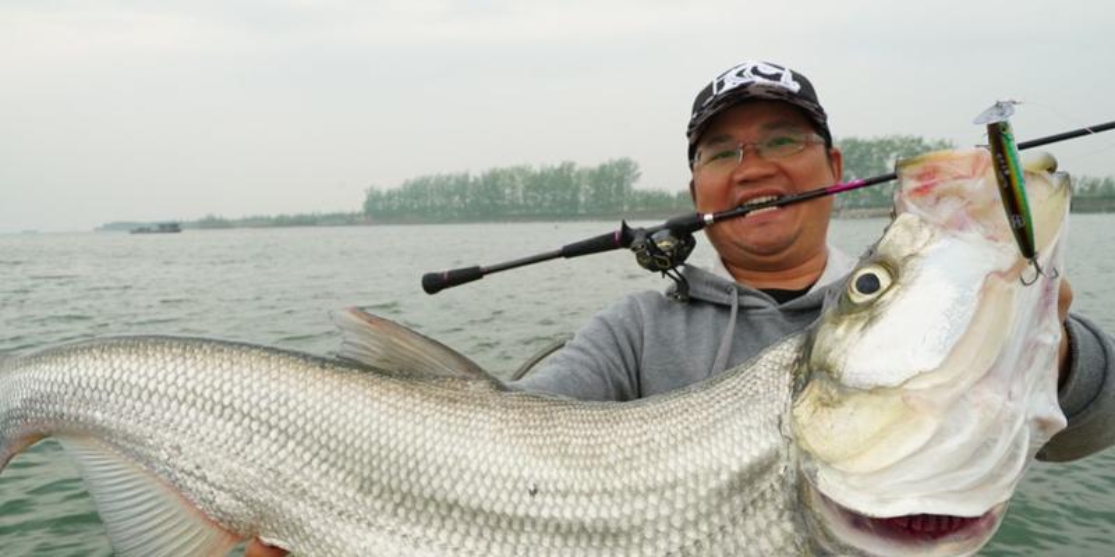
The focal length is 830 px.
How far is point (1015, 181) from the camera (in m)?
0.438
